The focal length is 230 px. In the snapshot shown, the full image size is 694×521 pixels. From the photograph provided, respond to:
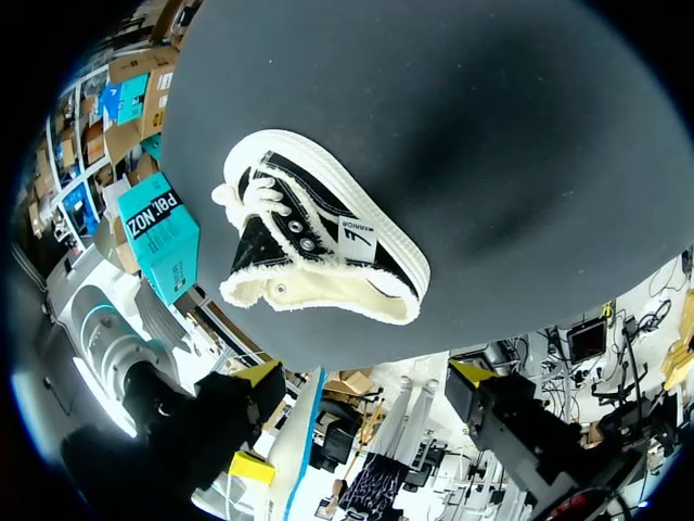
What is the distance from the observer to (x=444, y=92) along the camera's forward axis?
119 mm

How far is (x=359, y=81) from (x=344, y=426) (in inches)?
107.75

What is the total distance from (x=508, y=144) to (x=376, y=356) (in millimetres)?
367

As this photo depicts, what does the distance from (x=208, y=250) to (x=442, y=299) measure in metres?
0.498

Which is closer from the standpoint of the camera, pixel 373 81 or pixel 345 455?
pixel 373 81

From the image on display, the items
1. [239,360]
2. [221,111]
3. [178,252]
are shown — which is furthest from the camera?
[239,360]

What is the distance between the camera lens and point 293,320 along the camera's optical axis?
1.446ft

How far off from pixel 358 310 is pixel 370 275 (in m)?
0.063

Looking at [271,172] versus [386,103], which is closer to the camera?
[386,103]

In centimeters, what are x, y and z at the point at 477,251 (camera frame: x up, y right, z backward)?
(2.3, 10.7, -19.1)

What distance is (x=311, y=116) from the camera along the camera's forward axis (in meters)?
0.173

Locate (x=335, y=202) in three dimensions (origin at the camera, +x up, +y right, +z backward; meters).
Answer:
(0.062, -0.021, -0.182)

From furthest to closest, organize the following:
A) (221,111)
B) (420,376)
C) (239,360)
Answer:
(420,376) → (239,360) → (221,111)

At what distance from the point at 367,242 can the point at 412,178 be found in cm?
6.8

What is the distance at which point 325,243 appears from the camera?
16.3 centimetres

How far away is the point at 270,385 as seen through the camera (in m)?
0.081

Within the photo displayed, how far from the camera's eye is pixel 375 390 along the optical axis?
8.220 ft

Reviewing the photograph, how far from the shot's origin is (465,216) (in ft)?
0.579

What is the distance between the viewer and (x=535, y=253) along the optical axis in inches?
6.37

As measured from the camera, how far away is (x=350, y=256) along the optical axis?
0.172m

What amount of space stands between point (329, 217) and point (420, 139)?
98 mm

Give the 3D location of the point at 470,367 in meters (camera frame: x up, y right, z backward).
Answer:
(-0.041, 0.049, -0.089)

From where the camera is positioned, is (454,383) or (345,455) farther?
(345,455)
